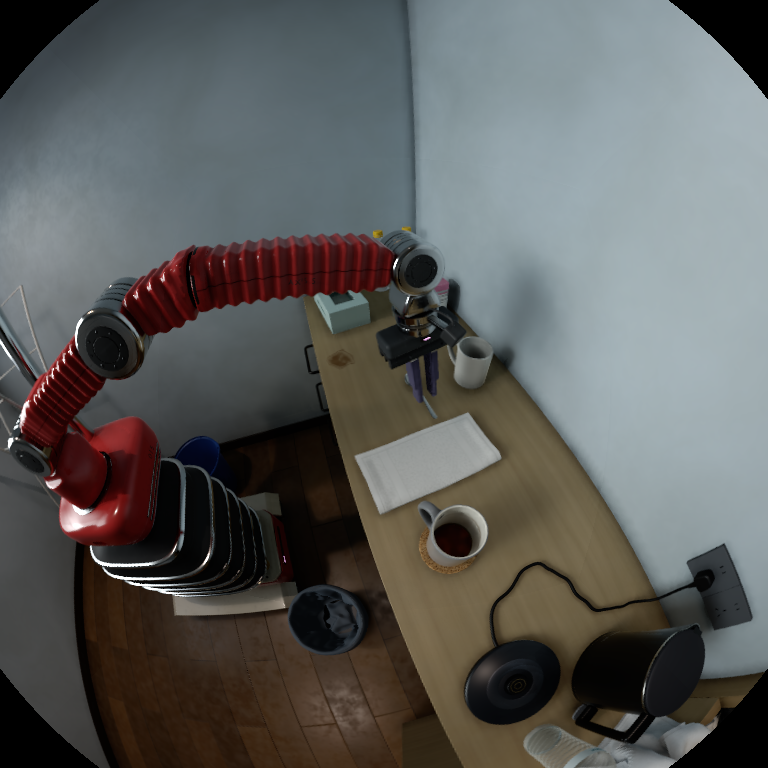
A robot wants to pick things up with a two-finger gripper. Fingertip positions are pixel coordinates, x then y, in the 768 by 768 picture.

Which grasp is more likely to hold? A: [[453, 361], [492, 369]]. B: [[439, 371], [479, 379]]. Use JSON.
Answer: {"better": "A", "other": "misses"}

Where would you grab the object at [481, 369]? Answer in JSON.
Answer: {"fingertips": [[453, 362], [492, 370]]}

